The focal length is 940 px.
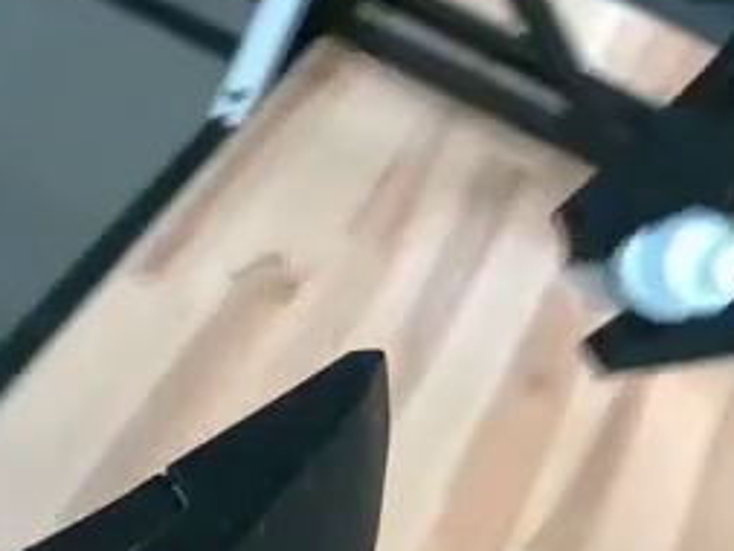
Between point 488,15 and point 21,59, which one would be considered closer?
point 488,15

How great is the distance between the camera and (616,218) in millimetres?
145

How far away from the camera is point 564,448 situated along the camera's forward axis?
1.821 feet

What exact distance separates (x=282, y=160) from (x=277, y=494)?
579 mm

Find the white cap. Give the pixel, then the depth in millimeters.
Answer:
(686, 262), 140 millimeters

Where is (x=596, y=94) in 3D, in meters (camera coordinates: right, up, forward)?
(0.160, 0.127, 0.640)

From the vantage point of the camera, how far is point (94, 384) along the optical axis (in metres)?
0.546

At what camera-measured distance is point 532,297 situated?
60.9 cm

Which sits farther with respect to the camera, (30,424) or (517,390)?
(517,390)

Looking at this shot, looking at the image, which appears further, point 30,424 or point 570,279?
point 570,279

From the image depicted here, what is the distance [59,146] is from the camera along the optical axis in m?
1.649

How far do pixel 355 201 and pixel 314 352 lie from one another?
115 millimetres

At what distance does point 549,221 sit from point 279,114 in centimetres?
19.9

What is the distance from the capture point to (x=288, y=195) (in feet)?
2.061

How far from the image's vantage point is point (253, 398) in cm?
55.2

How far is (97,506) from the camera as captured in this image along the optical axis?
0.513 m

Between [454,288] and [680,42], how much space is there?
1.075ft

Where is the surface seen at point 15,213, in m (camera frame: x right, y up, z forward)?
(-0.530, 0.098, 1.569)
